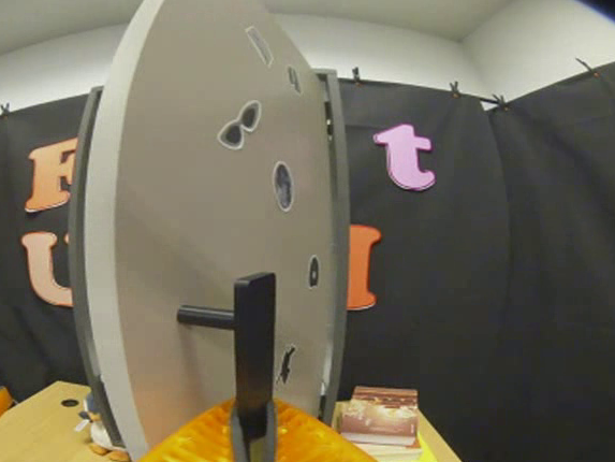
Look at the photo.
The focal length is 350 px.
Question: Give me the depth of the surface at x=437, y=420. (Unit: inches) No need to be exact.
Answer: ~39in

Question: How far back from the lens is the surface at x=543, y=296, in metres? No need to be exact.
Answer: ~0.89m

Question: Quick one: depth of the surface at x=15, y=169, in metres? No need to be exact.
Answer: ~0.78m

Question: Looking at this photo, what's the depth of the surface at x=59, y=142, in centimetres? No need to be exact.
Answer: ~83cm

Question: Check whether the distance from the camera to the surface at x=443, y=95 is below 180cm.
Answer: yes

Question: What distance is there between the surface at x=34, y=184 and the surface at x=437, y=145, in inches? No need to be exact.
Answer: ~50in

